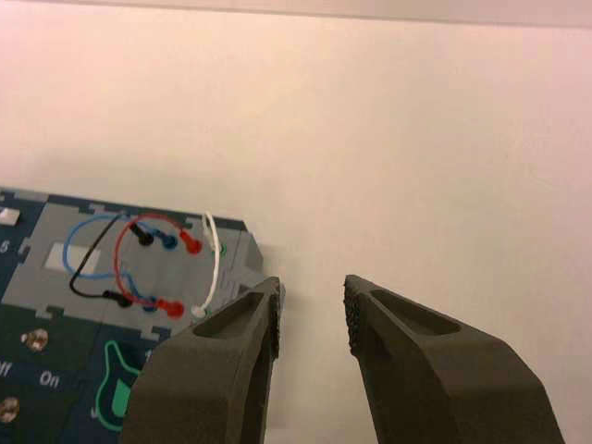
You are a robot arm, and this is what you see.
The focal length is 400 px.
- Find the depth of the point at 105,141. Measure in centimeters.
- In camera coordinates, the point at 105,141 has a depth of 51.0 cm.
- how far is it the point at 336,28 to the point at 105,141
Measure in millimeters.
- A string stretched from the point at 336,28 to the point at 105,141 would measure 358 mm.
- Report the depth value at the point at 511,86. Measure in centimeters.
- The point at 511,86 appears at a camera distance of 50.5 cm.
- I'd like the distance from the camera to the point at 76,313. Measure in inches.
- From the viewpoint of this photo, the point at 76,313 is 13.2 in away.
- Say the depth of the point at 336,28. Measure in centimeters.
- Measured from the camera, the point at 336,28 is 56.5 cm away.
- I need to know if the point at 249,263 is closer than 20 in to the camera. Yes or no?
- Yes
